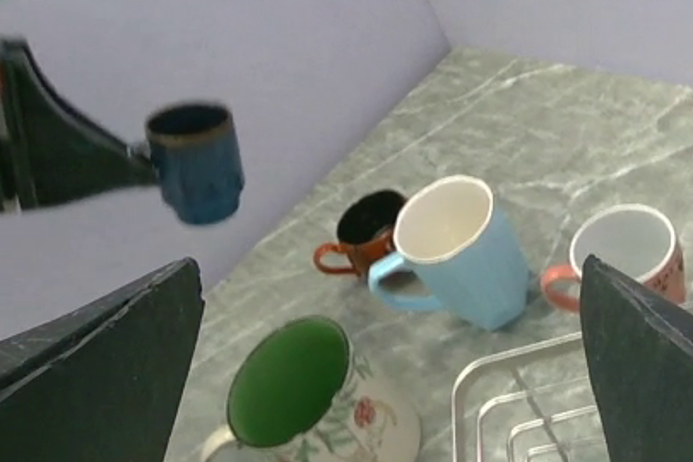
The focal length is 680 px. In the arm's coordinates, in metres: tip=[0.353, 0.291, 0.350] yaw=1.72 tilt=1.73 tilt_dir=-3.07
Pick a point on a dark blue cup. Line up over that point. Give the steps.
Dark blue cup: pixel (189, 136)
Spot straight below the gripper: below the picture
Gap right in the picture: about -0.222 m
Gap up in the picture: about 0.299 m
Picture right, in the arm's axes = (cos(yaw), sin(yaw)) = (cos(1.72), sin(1.72)) = (-0.149, 0.989)
Picture up, in the arm's axes = (-sin(yaw), cos(yaw)) = (-0.989, -0.149)
Move = gap right * picture right + gap up * picture up = -0.222 * (-0.149, 0.989) + 0.299 * (-0.989, -0.149) = (-0.263, -0.264) m
Goal = tip + move = (0.353, 0.291) + (-0.263, -0.264) = (0.090, 0.027) m
Length of the move = sqrt((-0.263)^2 + (-0.264)^2) = 0.373 m
Lined up to begin with (within 0.02 m)? 0.373 >= 0.02, so no
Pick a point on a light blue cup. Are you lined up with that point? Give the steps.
Light blue cup: pixel (474, 243)
Spot straight below the gripper: below the picture
Gap right in the picture: about -0.058 m
Gap up in the picture: about 0.238 m
Picture right, in the arm's axes = (cos(yaw), sin(yaw)) = (cos(1.72), sin(1.72)) = (-0.149, 0.989)
Picture up, in the arm's axes = (-sin(yaw), cos(yaw)) = (-0.989, -0.149)
Move = gap right * picture right + gap up * picture up = -0.058 * (-0.149, 0.989) + 0.238 * (-0.989, -0.149) = (-0.227, -0.093) m
Goal = tip + move = (0.353, 0.291) + (-0.227, -0.093) = (0.126, 0.198) m
Length of the move = sqrt((-0.227)^2 + (-0.093)^2) = 0.245 m
Lined up (within 0.02 m)? 0.245 >= 0.02, so no
